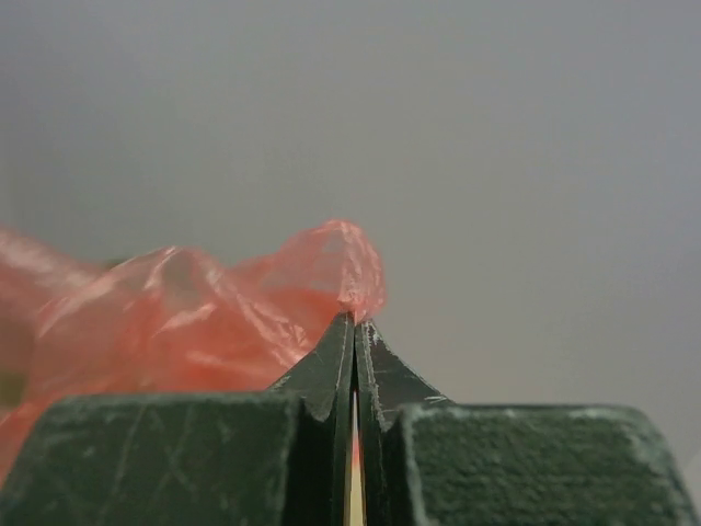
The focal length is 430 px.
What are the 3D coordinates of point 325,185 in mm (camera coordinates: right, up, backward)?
(-45, 112, -578)

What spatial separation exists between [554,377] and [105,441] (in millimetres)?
654

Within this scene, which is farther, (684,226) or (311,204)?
(311,204)

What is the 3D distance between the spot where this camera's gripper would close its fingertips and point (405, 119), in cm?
42.2

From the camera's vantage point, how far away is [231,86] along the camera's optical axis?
0.54 meters

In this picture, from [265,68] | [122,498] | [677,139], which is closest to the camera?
[122,498]

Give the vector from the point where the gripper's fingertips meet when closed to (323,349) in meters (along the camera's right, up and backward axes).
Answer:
(-0.007, -0.002, 0.043)

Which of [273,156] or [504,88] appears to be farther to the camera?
[273,156]

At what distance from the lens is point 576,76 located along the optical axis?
446 mm

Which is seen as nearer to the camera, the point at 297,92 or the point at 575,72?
the point at 575,72

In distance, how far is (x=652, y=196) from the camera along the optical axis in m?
0.47

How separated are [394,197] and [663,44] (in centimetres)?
31.6

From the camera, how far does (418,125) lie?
515 mm

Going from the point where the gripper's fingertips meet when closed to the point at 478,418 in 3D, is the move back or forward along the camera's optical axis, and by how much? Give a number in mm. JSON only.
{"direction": "back", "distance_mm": 117}

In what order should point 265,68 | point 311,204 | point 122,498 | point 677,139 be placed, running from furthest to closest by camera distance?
1. point 311,204
2. point 265,68
3. point 677,139
4. point 122,498

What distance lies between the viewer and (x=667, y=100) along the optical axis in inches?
16.93

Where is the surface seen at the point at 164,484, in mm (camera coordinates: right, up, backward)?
(-14, -15, -30)

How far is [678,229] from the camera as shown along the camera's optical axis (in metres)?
0.47

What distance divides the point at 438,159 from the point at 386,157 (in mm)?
66

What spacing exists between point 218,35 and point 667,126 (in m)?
0.51

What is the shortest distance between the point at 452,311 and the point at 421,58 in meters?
0.33

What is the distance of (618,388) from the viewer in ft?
1.89

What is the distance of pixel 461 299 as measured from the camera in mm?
596

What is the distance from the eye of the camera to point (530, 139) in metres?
0.48

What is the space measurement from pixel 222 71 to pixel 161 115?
115 millimetres

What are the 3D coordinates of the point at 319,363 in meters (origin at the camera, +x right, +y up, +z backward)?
(-0.009, -0.021, -0.098)

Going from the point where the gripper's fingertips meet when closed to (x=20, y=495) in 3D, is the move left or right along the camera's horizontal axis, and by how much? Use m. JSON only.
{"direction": "left", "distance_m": 0.022}
